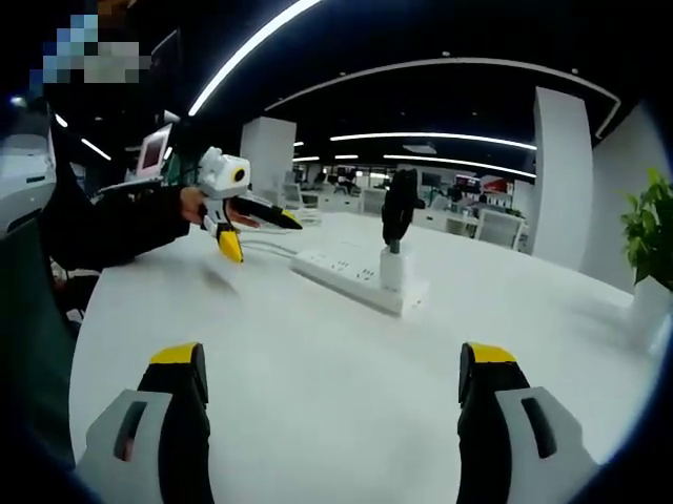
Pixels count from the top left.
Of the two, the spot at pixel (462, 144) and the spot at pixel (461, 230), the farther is the spot at pixel (462, 144).
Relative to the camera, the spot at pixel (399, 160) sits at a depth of 4.9 meters.
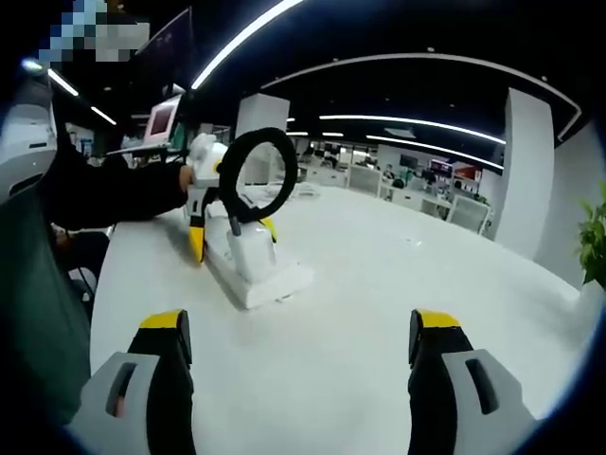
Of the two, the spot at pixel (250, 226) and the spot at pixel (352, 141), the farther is the spot at pixel (352, 141).
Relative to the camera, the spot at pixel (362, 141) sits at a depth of 4.8 meters.
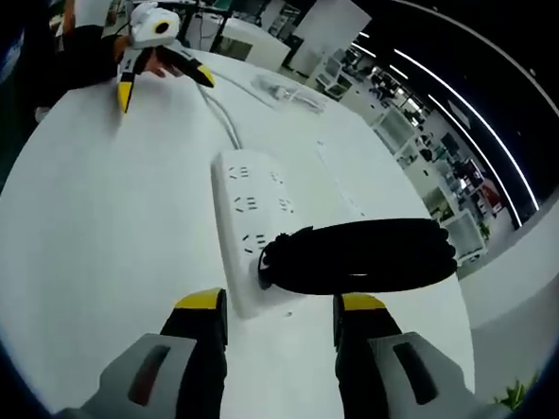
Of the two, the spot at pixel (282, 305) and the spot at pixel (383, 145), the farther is the spot at pixel (383, 145).
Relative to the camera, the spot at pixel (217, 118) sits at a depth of 0.3 meters.
